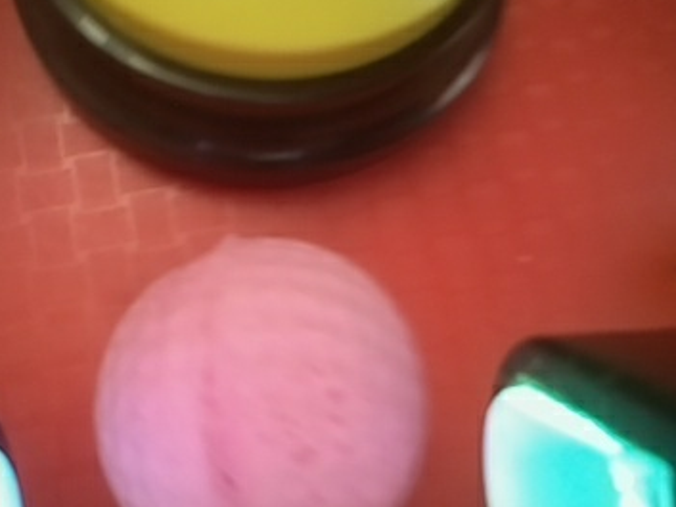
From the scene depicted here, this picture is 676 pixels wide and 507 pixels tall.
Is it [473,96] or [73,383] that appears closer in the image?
[73,383]

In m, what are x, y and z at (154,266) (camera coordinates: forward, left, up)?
(0.103, 0.030, -0.002)

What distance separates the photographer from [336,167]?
0.338 ft

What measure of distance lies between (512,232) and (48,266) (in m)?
0.08

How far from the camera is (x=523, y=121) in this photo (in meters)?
0.12

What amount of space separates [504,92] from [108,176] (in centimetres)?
7.4

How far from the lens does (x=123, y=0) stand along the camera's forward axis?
0.08 meters

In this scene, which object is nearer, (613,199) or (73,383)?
(73,383)

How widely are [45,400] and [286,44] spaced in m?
0.07

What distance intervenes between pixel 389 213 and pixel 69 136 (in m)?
0.06

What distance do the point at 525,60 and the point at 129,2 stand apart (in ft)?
0.25

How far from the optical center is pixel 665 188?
12.1 centimetres

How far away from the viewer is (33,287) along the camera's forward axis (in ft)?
0.32

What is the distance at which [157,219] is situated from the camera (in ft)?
0.34

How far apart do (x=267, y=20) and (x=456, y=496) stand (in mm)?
79

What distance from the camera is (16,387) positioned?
0.314 feet

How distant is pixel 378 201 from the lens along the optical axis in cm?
11.1

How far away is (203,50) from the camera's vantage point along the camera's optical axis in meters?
0.08

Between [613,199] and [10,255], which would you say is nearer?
[10,255]

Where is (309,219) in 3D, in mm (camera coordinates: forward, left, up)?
(108, 5, 6)

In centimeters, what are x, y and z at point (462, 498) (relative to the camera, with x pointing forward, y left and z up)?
(10.5, -2.0, -3.9)
